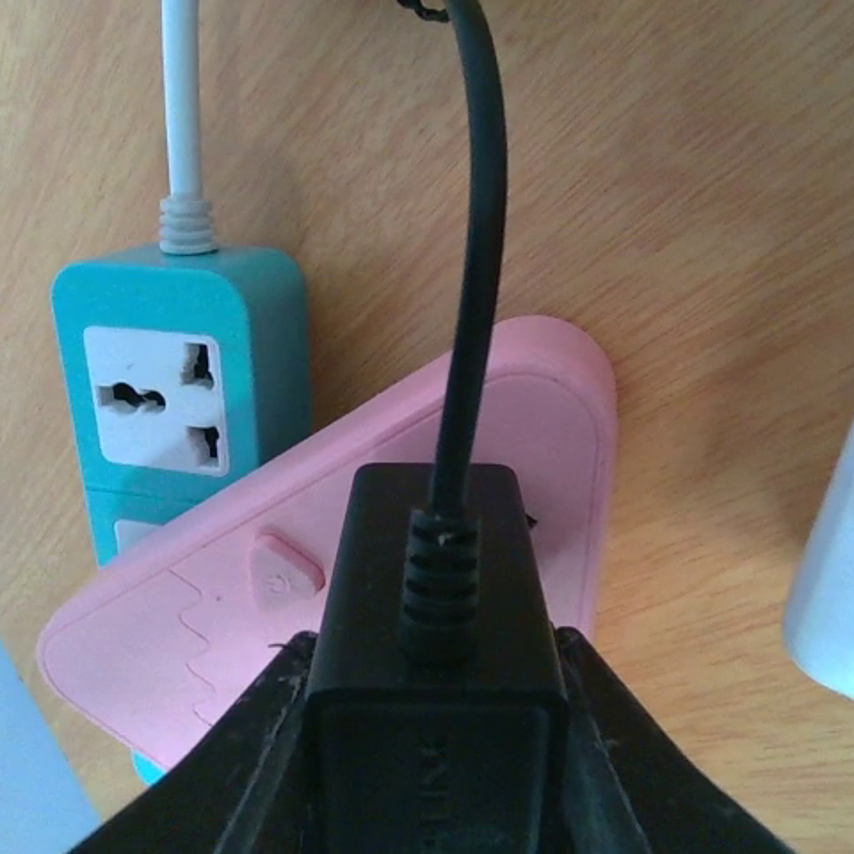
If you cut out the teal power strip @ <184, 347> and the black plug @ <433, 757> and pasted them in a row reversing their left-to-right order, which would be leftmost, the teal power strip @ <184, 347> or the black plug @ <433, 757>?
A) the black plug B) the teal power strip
A
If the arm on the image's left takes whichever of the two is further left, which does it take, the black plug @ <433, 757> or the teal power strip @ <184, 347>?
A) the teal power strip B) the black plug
A
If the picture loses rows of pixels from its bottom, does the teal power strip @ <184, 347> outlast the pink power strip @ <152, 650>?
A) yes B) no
A
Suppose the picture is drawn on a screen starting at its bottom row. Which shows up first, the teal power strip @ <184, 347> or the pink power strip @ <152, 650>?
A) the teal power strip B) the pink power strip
B
